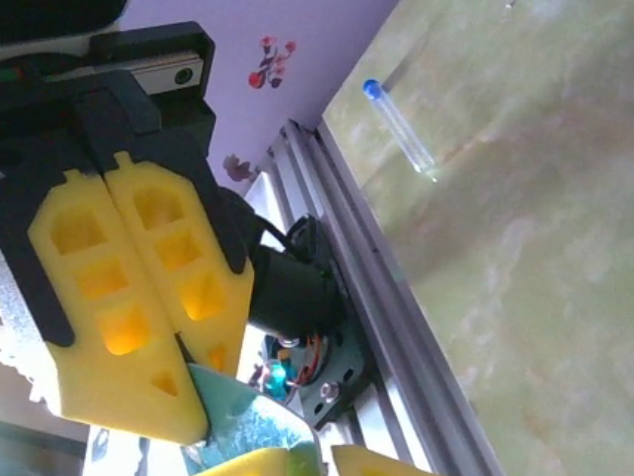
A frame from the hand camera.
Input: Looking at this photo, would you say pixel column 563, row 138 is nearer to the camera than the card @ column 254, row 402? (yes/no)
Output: no
